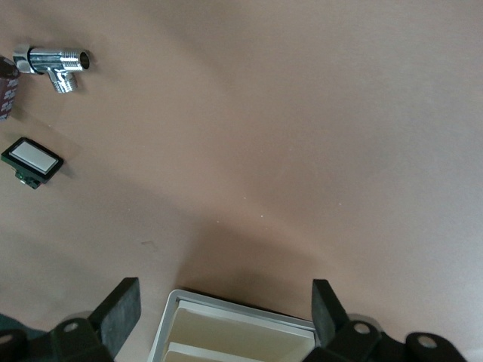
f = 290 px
Centering the claw on the metal fitting means moving it 5.9 inches left and 6.3 inches up.
Along the tool axis, the metal fitting sits beyond the tool tip by 4.0 inches.
